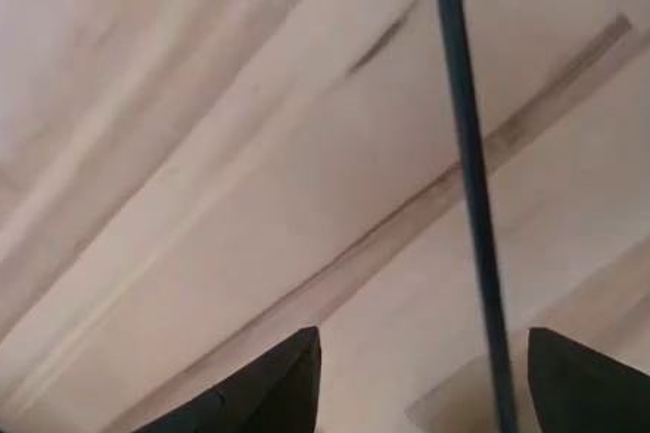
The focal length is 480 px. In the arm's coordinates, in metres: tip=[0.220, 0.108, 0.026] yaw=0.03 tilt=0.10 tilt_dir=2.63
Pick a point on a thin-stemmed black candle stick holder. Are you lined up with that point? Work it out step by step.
Thin-stemmed black candle stick holder: at (484, 252)
Where the gripper would land: (428, 294)
Gap right in the image: about 0.016 m
Gap up in the image: about 0.015 m
Image right, in the arm's axes = (cos(yaw), sin(yaw)) = (cos(0.03), sin(0.03)) = (1.000, 0.030)
Image up, in the arm's axes = (-sin(yaw), cos(yaw)) = (-0.030, 1.000)
Move = gap right * image right + gap up * image up = 0.016 * (1.000, 0.030) + 0.015 * (-0.030, 1.000) = (0.016, 0.015) m
Goal = tip + move = (0.220, 0.108) + (0.016, 0.015) = (0.236, 0.123) m
Length of the move = sqrt(0.016^2 + 0.015^2) = 0.022 m
Lined up (within 0.02 m)? 0.022 >= 0.02, so no
